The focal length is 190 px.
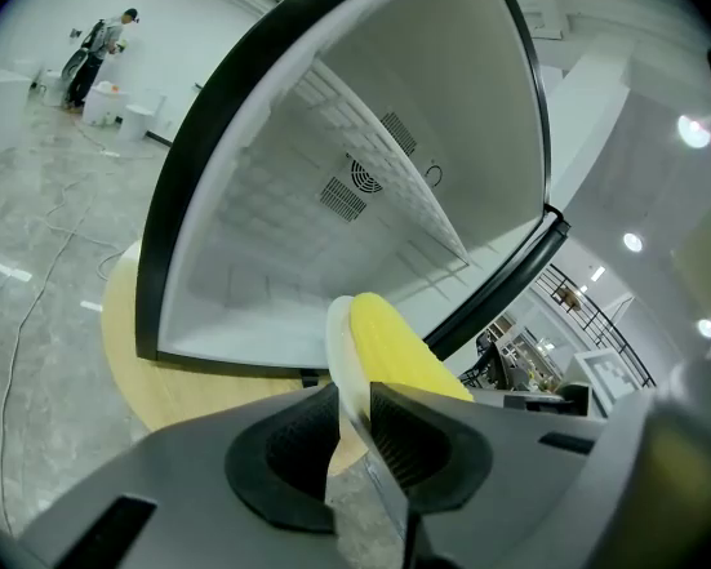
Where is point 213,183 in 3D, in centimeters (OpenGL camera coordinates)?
(-7.6, 5.5, -8.4)

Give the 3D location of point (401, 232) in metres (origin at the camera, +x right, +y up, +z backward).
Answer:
(0.106, 0.118, -0.434)

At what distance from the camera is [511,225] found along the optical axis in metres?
0.292

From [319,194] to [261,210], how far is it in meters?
0.101

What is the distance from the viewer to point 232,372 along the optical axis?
0.212m

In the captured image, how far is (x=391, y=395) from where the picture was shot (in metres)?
0.083

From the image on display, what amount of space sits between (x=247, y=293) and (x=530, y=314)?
266.21 inches

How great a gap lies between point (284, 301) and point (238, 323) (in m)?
0.102

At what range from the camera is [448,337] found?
0.343m

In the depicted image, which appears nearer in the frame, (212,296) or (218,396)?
(218,396)

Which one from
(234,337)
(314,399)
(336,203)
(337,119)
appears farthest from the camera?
(336,203)

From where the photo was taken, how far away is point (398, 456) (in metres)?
0.073

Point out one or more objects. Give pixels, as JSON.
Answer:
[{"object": "plate", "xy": [338, 350]}]

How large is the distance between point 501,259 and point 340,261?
1.032 ft

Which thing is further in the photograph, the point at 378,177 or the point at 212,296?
the point at 378,177

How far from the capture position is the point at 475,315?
0.322 m

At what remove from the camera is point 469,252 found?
1.100 ft

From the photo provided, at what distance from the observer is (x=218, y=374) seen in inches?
7.73
